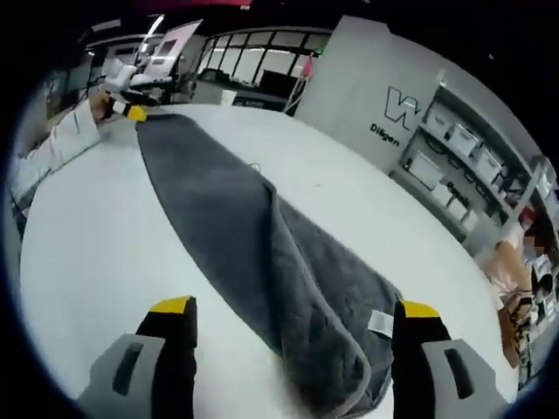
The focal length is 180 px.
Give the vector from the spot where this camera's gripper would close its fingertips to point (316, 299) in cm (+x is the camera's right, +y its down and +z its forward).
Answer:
(1.6, 3.0, 4.9)

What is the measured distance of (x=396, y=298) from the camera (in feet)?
0.743

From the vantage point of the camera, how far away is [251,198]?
273mm

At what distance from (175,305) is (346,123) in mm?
2829

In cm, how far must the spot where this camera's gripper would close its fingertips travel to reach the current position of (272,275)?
6.9

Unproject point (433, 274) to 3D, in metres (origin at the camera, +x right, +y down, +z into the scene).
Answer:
(0.336, 0.135, 0.324)

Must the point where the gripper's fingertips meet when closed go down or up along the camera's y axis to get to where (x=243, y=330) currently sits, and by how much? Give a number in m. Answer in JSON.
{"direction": "down", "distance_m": 0.044}

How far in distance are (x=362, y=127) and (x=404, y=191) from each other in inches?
77.48

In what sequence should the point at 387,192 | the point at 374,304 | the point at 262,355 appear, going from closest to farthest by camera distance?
the point at 262,355 → the point at 374,304 → the point at 387,192

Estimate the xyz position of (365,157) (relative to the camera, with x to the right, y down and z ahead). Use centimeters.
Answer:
(107.0, -85.2, 240.0)

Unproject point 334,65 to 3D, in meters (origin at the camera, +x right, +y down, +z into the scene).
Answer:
(0.663, -2.275, 2.012)

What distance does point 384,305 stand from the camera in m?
0.210

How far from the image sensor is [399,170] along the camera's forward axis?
175.7cm

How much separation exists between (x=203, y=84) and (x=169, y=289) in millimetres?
3102

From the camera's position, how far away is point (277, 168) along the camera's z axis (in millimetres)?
394

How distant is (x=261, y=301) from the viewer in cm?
16.3

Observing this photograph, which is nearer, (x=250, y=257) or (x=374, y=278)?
(x=250, y=257)

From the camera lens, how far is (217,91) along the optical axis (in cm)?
194.1

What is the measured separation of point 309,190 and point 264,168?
0.340ft

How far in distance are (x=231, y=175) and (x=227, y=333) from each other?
9.69 inches

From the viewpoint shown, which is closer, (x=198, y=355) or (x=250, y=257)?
(x=198, y=355)

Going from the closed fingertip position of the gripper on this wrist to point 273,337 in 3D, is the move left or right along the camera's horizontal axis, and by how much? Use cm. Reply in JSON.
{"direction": "left", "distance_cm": 2.6}

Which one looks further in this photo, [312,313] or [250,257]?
[250,257]

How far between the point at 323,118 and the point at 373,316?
2.855 meters

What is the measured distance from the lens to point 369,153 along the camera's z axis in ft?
7.676

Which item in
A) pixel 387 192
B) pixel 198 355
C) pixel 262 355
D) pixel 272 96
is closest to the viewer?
pixel 198 355

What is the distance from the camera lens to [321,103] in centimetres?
241.1
